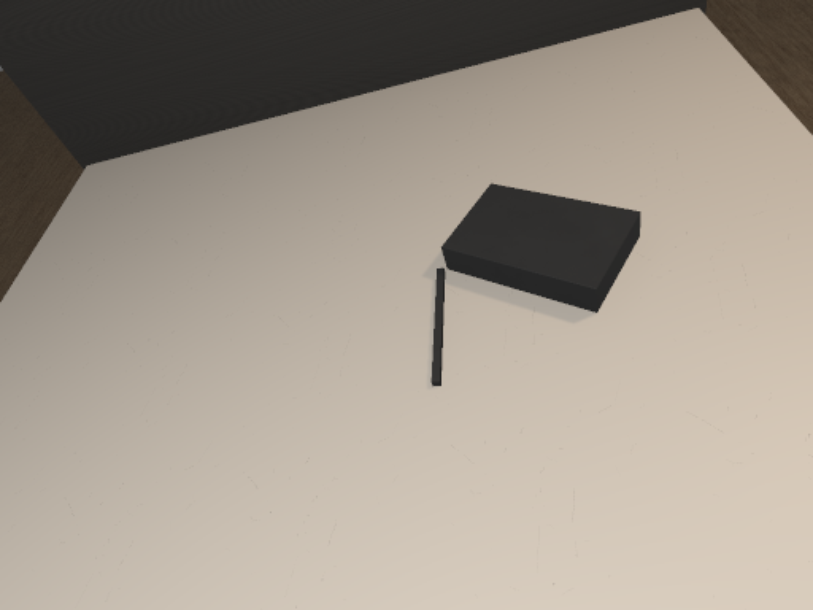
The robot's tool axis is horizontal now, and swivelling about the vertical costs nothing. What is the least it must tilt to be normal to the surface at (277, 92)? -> 0 degrees.
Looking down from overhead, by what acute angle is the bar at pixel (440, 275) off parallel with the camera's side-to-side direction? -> 86 degrees.
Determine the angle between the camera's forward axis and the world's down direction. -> 44 degrees.
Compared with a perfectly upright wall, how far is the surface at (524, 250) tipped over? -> 90 degrees.
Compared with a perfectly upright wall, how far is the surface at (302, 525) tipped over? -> 90 degrees.
